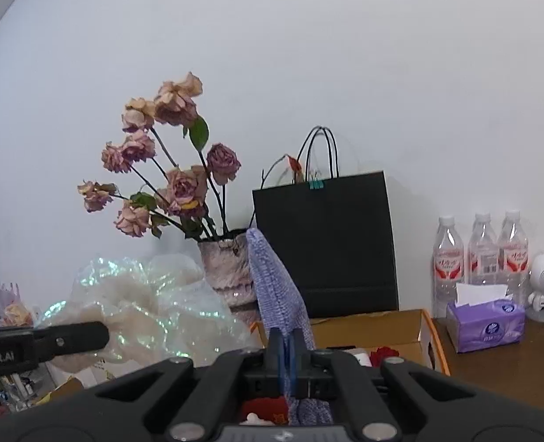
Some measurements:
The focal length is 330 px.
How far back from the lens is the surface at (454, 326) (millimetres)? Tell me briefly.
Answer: I'd say 496 mm.
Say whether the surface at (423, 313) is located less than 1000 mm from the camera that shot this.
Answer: yep
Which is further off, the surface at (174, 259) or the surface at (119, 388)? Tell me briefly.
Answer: I think the surface at (174, 259).
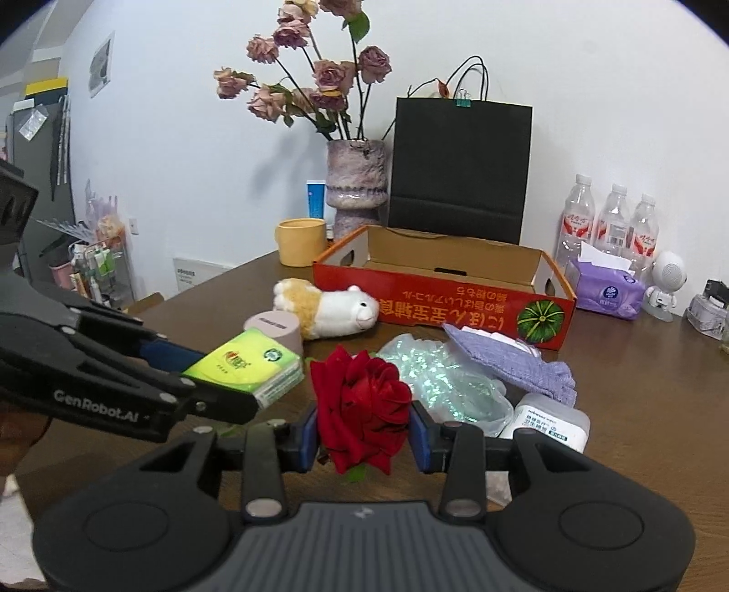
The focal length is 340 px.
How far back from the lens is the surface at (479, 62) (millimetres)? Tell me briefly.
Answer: I'd say 501 mm.
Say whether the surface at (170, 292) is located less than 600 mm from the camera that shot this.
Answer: nope
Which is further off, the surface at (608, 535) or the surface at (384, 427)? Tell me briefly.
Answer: I think the surface at (384, 427).
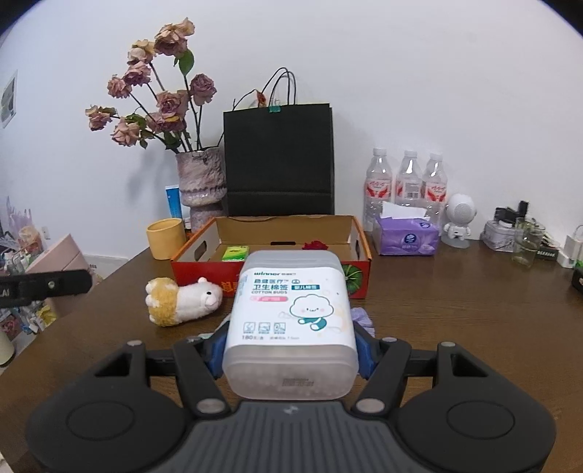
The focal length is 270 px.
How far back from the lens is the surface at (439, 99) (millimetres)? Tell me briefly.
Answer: I'd say 512 mm.
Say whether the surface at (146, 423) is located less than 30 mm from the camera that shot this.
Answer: nope
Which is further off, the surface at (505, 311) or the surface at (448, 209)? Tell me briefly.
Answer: I think the surface at (448, 209).
